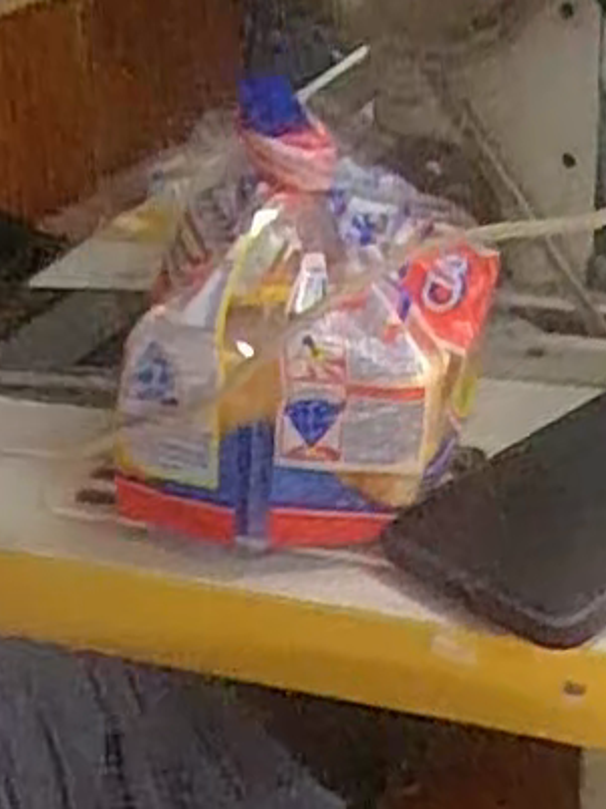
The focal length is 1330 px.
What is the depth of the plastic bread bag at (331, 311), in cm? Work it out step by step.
Endpoints: (309, 108), (126, 517)
Physical span ≈ 14.6 cm
Span in pixels = sqrt((309 - 126)^2 + (517 - 108)^2) = 448 px
Depth = focal length * physical span / span in pixels = 1330 * 14.6 / 448 = 43.3 cm
